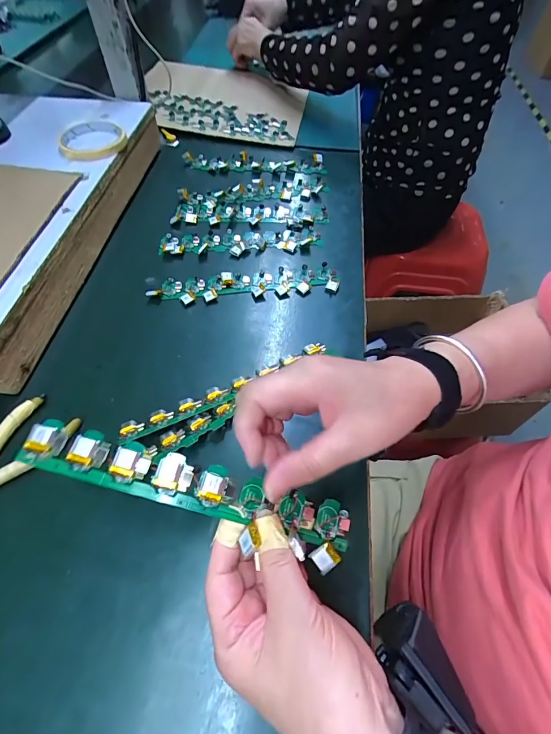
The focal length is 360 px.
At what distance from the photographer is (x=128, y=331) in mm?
411

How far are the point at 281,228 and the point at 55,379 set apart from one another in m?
0.352

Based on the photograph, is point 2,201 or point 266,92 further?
point 266,92

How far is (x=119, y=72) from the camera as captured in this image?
566mm

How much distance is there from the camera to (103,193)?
0.470 m

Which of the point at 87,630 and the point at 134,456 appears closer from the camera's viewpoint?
the point at 134,456

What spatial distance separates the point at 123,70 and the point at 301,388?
63.4 centimetres

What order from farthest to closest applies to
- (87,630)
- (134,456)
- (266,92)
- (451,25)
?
(266,92), (451,25), (87,630), (134,456)

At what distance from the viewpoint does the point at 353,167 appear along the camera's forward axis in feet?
2.020

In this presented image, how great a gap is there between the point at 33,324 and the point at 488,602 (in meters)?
0.473

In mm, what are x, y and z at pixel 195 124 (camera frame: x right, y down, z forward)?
(-148, -448, 674)

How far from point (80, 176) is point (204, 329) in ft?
0.853

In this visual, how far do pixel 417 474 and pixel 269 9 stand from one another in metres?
1.144

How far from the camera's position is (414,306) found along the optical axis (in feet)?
2.142

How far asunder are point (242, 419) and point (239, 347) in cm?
19.7

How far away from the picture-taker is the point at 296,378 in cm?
22.2

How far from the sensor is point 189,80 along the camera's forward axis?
2.831 ft

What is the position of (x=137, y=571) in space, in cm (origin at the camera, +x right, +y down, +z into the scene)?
(-10.8, 16.0, 28.6)

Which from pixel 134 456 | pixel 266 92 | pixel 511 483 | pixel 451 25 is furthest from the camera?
pixel 266 92

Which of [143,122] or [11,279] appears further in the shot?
[143,122]

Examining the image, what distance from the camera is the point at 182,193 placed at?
548 mm

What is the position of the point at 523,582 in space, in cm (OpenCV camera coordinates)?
(17.5, 15.1, 25.7)

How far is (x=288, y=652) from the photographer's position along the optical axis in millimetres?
187
